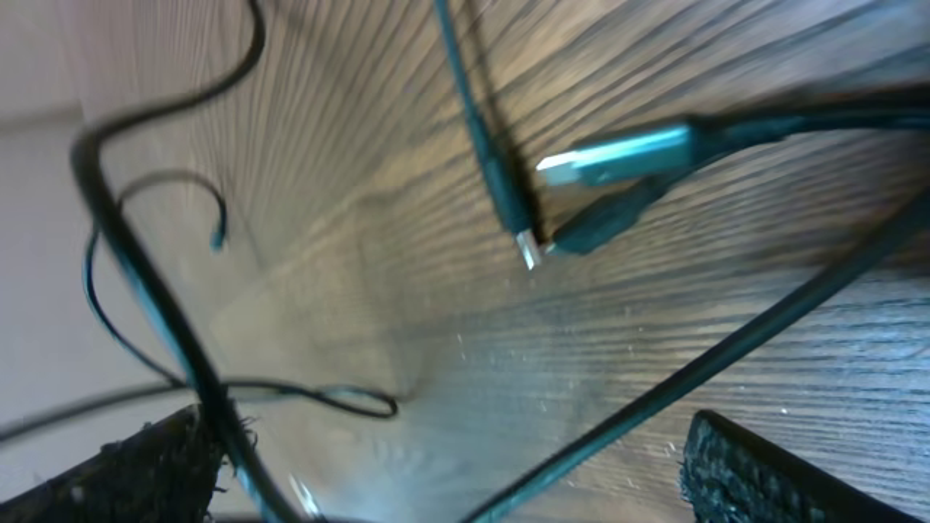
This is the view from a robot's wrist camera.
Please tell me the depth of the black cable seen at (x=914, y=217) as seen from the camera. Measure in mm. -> ~86 mm
